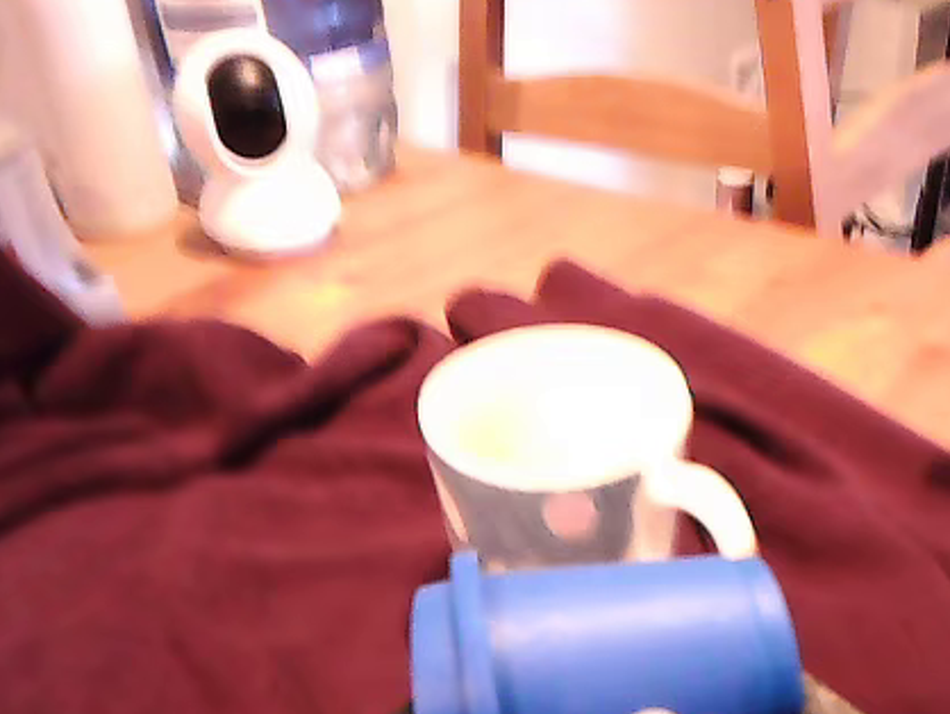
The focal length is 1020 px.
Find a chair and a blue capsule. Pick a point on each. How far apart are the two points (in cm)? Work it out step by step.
Chair: pixel (794, 71), depth ≈ 62.7 cm
Blue capsule: pixel (605, 701), depth ≈ 11.2 cm
Offset in the image plane ≈ 30.4 cm
Depth offset = 62.7 − 11.2 = 51.5 cm
Straight-line distance = √(offset in the image plane² + depth offset²) = √(30.4² + 51.5²) = 59.8 cm
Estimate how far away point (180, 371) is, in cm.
43.1
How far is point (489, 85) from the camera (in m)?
0.875
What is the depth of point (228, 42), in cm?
59.3
